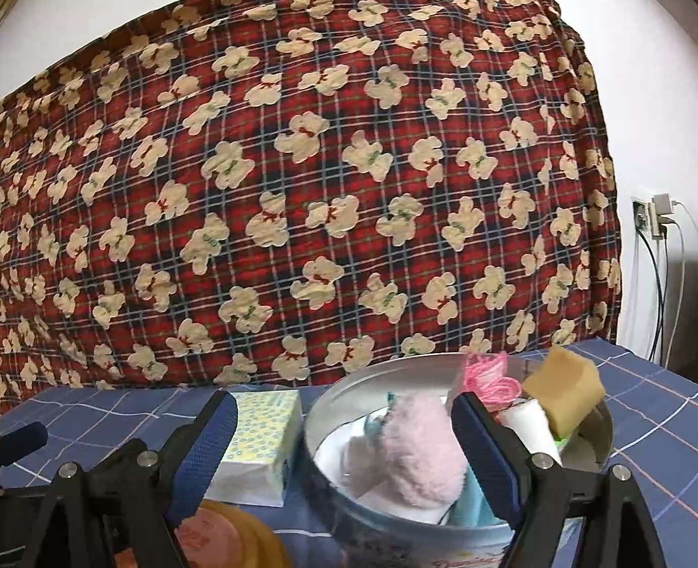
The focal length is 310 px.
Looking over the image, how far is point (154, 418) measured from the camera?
0.34 m

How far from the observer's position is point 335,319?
45.0 cm

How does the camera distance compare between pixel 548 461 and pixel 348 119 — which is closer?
pixel 548 461

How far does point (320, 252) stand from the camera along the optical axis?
42.9 cm

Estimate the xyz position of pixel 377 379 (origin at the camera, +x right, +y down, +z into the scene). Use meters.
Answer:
(0.033, 0.109, 0.343)

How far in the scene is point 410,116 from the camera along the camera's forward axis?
42.8 centimetres

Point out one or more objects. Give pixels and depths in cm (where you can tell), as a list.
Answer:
- pink fluffy puff (421, 448): 15.6 cm
- tan sponge (565, 392): 19.3 cm
- teal cloth (471, 506): 15.1 cm
- wall socket (654, 220)
- white roll (530, 430): 17.6 cm
- round metal tin (421, 559): 11.5 cm

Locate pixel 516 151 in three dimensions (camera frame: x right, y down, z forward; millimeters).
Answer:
(285, -233, 445)

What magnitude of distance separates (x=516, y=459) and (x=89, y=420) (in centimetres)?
51.8

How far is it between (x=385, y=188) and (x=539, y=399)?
1.097ft

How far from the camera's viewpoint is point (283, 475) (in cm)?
21.3

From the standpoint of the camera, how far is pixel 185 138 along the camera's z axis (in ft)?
1.25

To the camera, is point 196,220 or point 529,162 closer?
point 196,220

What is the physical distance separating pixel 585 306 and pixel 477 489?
20.56 inches

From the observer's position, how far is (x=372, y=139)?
1.384ft

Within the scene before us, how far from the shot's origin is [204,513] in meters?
0.13

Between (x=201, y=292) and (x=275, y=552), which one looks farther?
(x=201, y=292)

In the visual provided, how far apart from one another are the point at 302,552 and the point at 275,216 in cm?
38.5
